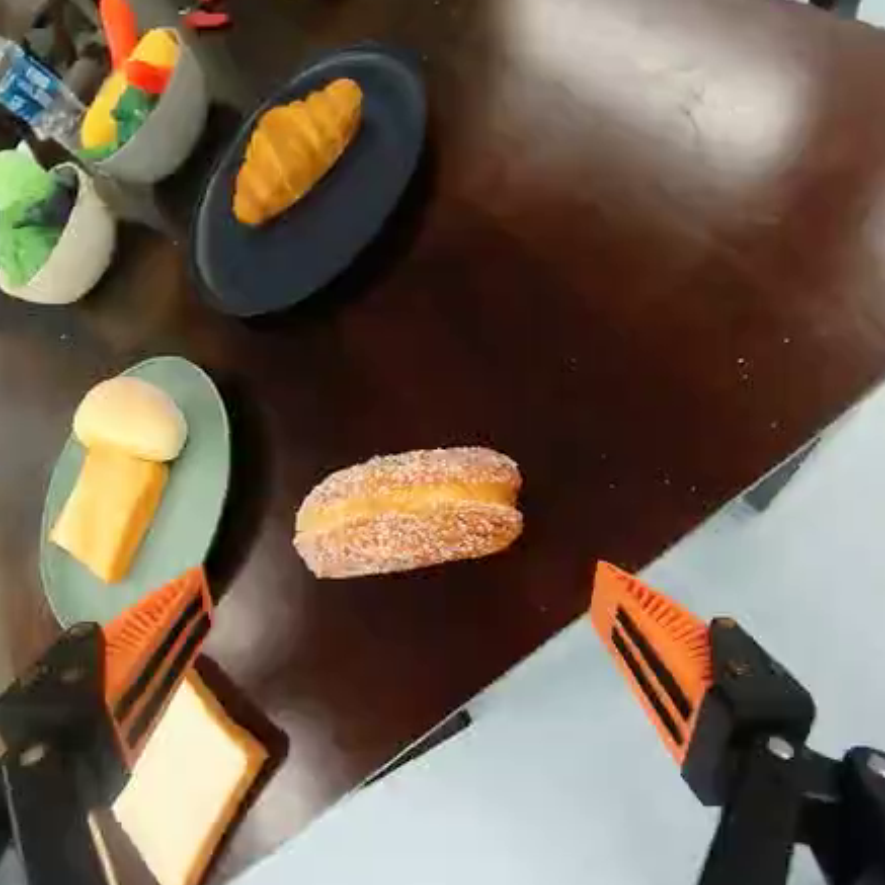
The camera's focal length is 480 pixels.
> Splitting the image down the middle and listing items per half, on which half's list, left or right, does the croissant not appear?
Right.
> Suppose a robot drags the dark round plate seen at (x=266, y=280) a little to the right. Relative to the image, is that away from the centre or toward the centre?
Toward the centre.
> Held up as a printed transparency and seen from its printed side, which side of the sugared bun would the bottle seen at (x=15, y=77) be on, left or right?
Left.
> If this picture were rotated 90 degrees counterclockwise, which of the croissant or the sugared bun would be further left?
The croissant.
